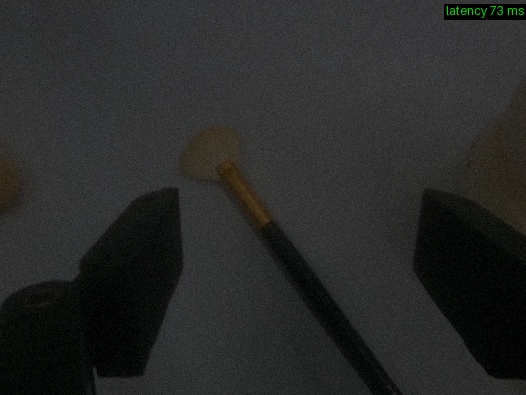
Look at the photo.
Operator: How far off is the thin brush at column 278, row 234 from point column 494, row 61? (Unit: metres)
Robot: 0.173
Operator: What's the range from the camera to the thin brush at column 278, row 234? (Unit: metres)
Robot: 0.163
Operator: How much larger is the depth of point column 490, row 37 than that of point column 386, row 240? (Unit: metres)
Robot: 0.071
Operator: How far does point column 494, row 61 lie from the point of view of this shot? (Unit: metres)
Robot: 0.230
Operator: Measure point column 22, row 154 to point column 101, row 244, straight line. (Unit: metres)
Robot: 0.136
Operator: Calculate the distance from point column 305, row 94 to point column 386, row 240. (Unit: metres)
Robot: 0.087
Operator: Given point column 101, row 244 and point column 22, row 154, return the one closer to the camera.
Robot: point column 101, row 244
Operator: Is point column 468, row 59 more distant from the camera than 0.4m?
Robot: no
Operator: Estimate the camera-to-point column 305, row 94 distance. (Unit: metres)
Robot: 0.207
